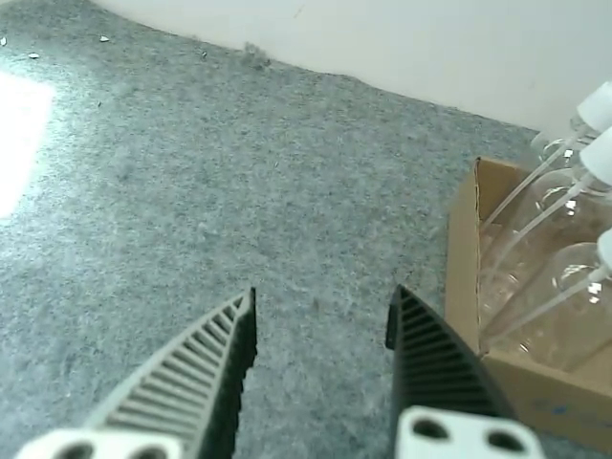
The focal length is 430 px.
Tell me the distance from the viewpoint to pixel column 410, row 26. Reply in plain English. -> From where the picture was taken, pixel column 410, row 26 is about 421mm away.
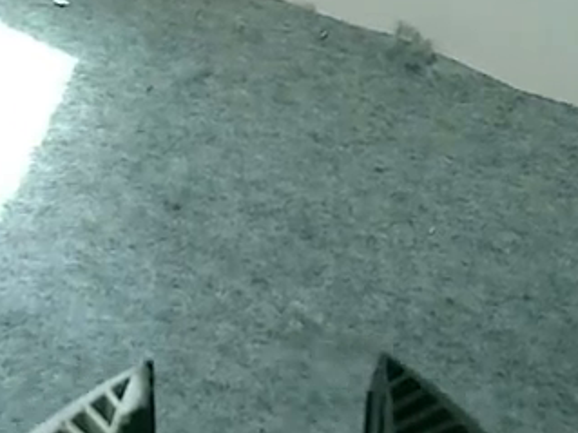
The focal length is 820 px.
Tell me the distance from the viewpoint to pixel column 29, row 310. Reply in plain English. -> From where the picture was taken, pixel column 29, row 310 is about 254mm away.
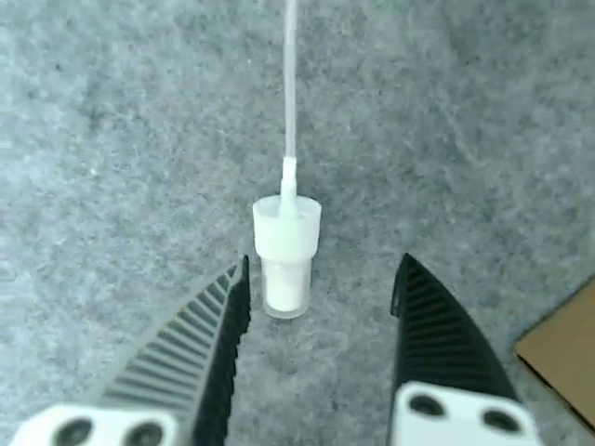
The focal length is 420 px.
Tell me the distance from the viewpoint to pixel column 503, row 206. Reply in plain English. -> From where the picture was taken, pixel column 503, row 206 is about 155mm away.
